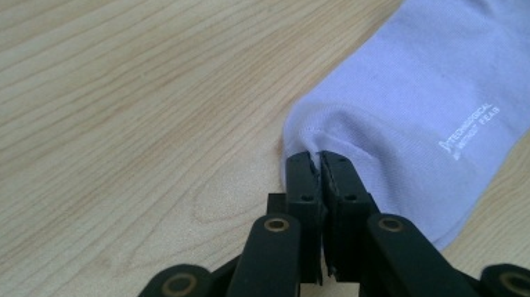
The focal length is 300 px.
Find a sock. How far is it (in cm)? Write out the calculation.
Position in the image: (425, 108)
Edge pixels: (376, 33), (512, 144)
Size in pixels = √((512 − 376)² + (144 − 33)²) = 176 px
Real size ≈ 8.0 cm
Depth = focal length × real size ÷ size in pixels = 300 × 8.0 ÷ 176 = 13.6 cm
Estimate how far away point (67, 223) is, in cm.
11.0
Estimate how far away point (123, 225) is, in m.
0.112
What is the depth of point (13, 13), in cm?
13.7
